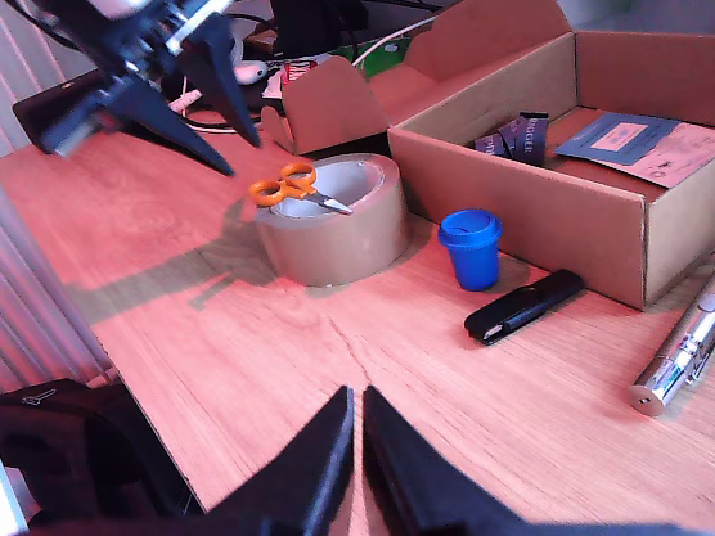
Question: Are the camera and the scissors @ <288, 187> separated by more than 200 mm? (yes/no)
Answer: yes

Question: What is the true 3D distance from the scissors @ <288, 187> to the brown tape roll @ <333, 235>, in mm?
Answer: 66

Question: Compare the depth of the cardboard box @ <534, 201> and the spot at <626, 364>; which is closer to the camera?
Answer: spot at <626, 364>

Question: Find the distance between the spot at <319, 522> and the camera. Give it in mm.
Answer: 81

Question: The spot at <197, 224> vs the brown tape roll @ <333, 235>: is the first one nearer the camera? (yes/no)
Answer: no

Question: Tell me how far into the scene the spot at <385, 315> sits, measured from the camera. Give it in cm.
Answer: 36.3

